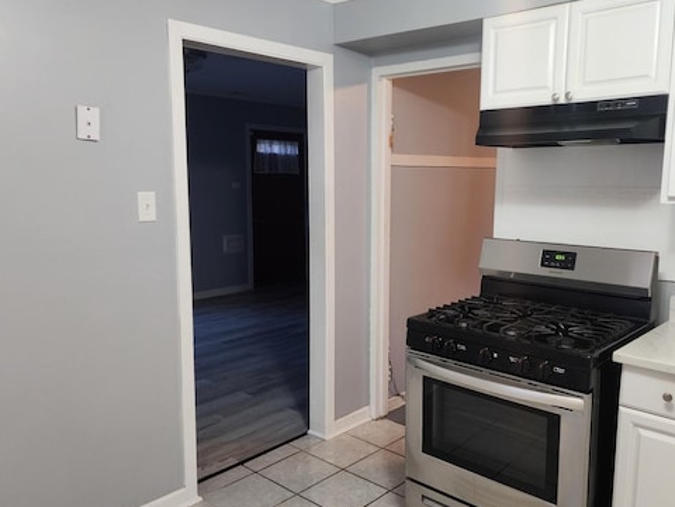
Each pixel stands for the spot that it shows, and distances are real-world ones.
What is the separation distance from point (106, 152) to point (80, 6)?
0.50m

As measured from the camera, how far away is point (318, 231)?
313 centimetres

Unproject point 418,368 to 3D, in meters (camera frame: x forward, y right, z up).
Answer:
(2.25, 0.31, -0.44)

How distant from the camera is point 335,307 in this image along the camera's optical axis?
3198mm

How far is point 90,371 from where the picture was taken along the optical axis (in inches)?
89.3

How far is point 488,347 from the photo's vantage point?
79.1 inches

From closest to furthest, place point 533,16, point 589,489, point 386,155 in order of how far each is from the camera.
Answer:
1. point 589,489
2. point 533,16
3. point 386,155

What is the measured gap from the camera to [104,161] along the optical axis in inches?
88.4

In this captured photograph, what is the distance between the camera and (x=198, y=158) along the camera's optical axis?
6.91 meters

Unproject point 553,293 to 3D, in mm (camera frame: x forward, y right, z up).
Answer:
(2485, 927, -172)

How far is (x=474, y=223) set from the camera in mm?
3973

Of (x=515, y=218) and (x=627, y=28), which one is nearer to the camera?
(x=627, y=28)

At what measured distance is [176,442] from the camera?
2.55 metres

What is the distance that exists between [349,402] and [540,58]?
2.07 meters

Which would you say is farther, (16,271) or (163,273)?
(163,273)

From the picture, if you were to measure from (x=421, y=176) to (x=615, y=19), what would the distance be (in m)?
1.61

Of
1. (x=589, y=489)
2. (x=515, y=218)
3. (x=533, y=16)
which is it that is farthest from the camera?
(x=515, y=218)

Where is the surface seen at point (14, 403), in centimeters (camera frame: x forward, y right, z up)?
(210, -110, -51)

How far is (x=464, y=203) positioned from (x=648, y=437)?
7.50ft

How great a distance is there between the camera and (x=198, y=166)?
22.7ft

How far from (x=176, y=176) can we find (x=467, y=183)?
208 cm

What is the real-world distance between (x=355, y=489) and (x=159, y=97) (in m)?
1.90

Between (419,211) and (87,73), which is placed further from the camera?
(419,211)
